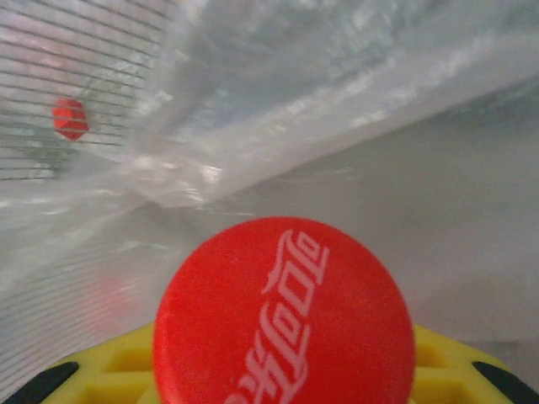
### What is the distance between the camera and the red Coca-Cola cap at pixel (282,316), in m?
0.049 metres

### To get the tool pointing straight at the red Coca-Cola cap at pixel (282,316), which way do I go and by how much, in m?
right 0.001 metres, up 0.036 metres

